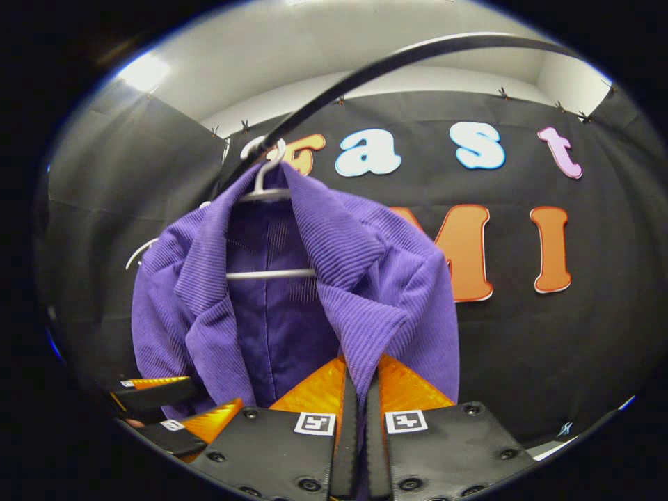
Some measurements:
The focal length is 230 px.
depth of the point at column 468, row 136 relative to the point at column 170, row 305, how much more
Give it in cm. 41.7
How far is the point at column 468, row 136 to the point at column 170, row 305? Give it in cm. 99.5
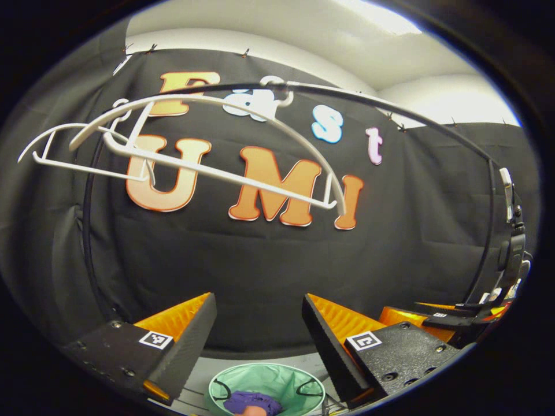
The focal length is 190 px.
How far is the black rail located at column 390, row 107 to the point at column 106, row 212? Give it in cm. 88.4
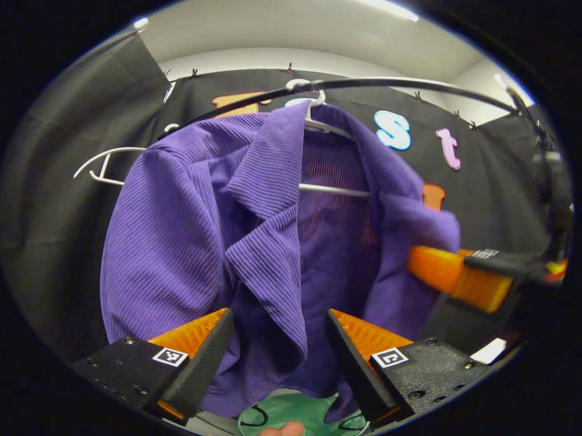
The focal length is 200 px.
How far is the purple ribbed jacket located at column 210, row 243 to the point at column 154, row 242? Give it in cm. 5.5
